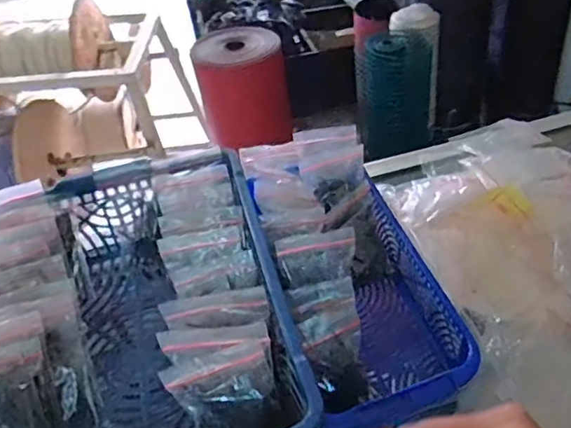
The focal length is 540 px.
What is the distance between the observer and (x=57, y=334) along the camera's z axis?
0.411m

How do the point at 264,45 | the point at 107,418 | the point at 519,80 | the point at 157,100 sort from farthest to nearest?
the point at 157,100
the point at 519,80
the point at 264,45
the point at 107,418

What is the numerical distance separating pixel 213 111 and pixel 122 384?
3.392 ft

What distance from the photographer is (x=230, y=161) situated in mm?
492

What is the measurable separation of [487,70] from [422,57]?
0.477 metres

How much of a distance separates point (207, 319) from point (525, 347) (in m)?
0.234

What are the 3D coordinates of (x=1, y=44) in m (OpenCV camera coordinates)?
(-0.712, -0.435, 1.464)

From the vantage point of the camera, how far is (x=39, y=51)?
4.809 feet

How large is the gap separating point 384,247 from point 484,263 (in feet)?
0.291

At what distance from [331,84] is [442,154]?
4.037 feet

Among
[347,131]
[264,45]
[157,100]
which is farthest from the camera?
[157,100]

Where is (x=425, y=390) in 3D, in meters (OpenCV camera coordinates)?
(0.095, 0.118, 0.356)

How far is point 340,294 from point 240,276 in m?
0.077

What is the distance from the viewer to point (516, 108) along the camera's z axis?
1.596m

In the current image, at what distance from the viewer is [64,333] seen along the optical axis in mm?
414

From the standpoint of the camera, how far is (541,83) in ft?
4.957

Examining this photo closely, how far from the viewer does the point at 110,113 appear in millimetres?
2119

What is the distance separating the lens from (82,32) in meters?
1.393

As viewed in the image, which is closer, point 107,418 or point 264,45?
point 107,418

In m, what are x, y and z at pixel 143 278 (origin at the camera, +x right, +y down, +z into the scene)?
(-0.125, 0.057, 0.515)

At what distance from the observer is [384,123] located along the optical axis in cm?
124.0

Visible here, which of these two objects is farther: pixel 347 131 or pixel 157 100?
pixel 157 100

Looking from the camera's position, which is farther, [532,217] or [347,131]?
[347,131]
